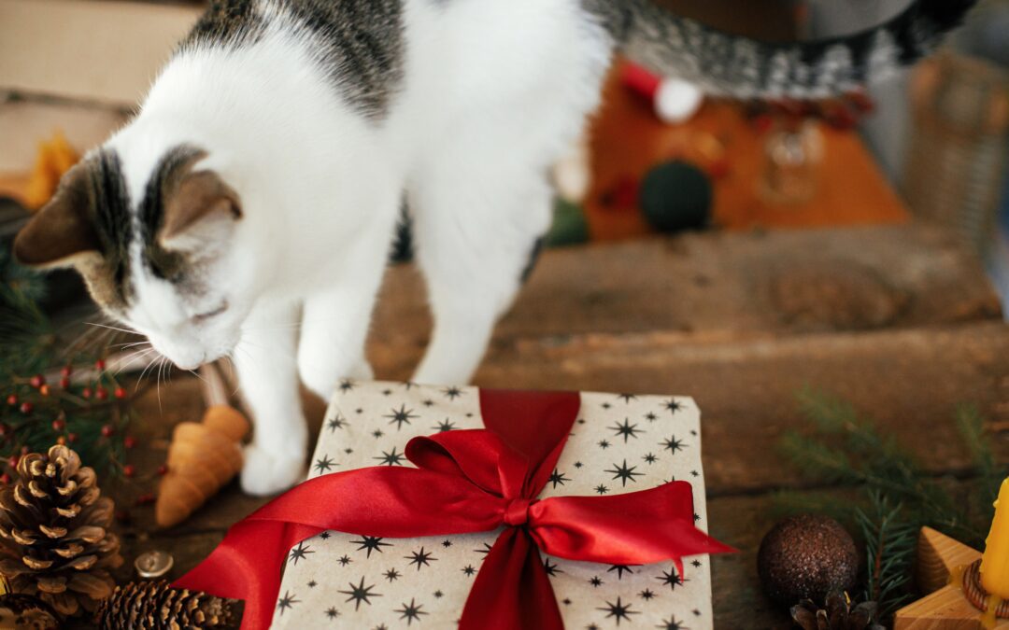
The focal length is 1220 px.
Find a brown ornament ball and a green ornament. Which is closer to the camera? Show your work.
Brown ornament ball: pixel (807, 559), depth ~ 68.7 cm
Green ornament: pixel (676, 197), depth ~ 117.7 cm
Comparison: 68.7 < 117.7
Answer: brown ornament ball
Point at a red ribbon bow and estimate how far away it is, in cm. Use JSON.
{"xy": [466, 507], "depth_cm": 66.2}
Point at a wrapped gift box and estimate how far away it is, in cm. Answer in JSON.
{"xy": [457, 559], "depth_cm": 64.8}
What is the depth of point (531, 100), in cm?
85.9
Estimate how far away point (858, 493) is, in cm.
80.6
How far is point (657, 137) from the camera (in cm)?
153.3
